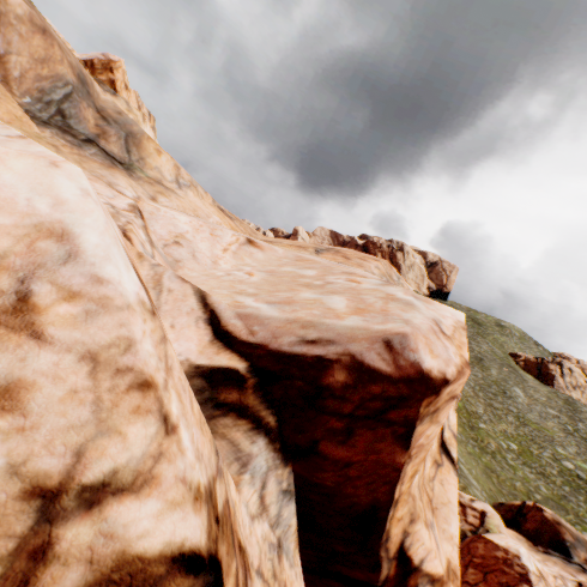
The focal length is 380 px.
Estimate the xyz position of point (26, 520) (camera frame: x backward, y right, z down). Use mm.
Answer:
(-2510, -1911, 1628)

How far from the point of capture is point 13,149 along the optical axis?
147 inches

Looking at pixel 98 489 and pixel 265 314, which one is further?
pixel 265 314

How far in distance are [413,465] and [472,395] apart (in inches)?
2020

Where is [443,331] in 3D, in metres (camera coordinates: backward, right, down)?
(-7.32, 2.76, 0.73)

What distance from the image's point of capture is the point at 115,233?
167 inches

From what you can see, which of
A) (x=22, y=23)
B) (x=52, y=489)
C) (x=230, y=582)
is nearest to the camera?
(x=52, y=489)

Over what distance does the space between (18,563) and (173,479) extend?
1.18 m

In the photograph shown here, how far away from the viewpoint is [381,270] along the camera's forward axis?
16068 millimetres

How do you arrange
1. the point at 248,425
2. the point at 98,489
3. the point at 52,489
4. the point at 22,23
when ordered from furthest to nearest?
1. the point at 22,23
2. the point at 248,425
3. the point at 98,489
4. the point at 52,489

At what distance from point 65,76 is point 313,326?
37.2ft

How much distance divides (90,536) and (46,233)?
2571 millimetres

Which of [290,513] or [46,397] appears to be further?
[290,513]

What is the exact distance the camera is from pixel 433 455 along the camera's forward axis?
10.5 meters

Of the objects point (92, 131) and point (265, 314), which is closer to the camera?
point (265, 314)

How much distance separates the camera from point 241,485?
5243 mm

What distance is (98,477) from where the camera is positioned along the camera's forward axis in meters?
2.85

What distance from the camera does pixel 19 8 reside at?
10740mm

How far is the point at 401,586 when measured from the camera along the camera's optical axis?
7.23m

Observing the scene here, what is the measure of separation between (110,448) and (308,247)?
14.1m

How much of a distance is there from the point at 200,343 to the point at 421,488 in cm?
627

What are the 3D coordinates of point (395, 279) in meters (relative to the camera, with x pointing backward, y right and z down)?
(-16.48, 4.21, -0.52)

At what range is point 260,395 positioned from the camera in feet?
19.1
